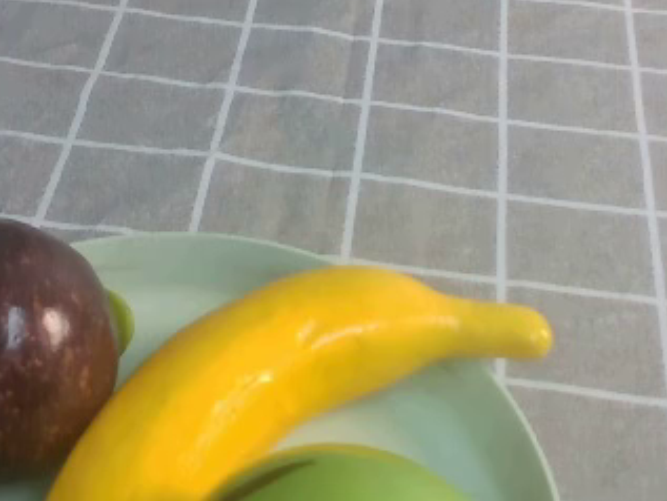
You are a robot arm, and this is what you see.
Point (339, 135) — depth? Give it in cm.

That's 45.6 centimeters.

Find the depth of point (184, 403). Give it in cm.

Approximately 31.0 centimeters.

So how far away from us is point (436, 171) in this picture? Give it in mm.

Its depth is about 446 millimeters.

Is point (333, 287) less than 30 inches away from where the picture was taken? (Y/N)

Y

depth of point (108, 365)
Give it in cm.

Around 32.6 centimeters.

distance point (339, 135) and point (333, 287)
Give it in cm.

Approximately 11.9 centimeters.

